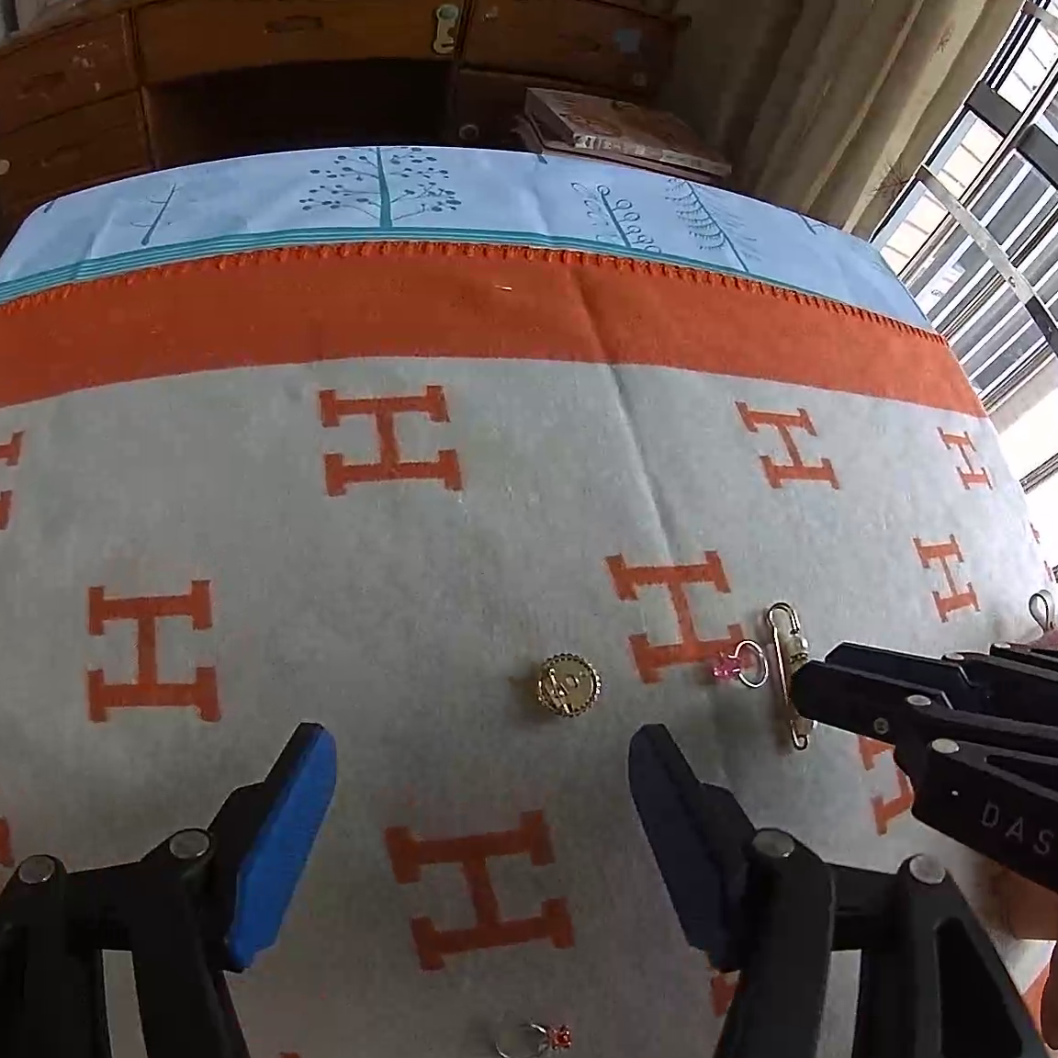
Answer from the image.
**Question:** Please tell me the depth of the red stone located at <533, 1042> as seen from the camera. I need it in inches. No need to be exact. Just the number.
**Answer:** 5

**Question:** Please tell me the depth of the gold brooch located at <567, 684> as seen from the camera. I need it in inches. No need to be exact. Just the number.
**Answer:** 7

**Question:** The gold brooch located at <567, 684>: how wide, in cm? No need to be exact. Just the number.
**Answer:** 2

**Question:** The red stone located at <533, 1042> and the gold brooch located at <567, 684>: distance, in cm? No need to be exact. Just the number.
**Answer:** 11

